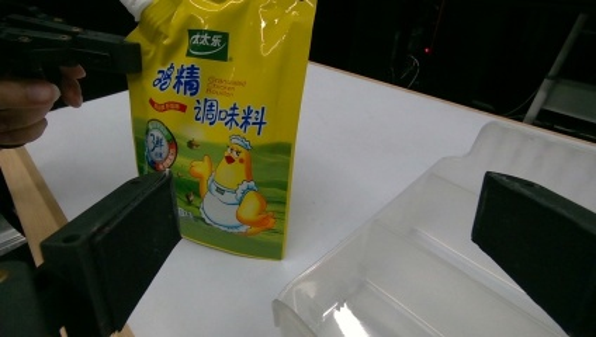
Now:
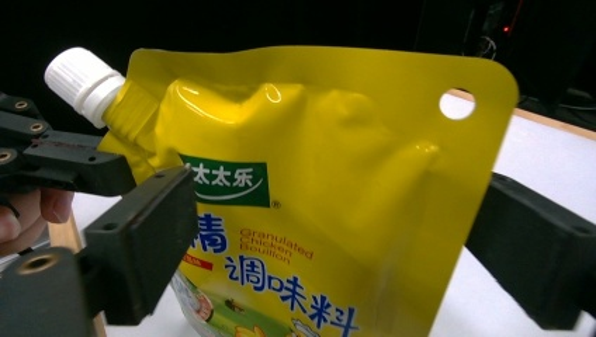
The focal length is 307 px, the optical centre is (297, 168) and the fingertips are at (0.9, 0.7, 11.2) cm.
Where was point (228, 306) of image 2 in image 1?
[188, 146]
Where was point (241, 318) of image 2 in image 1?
[196, 153]
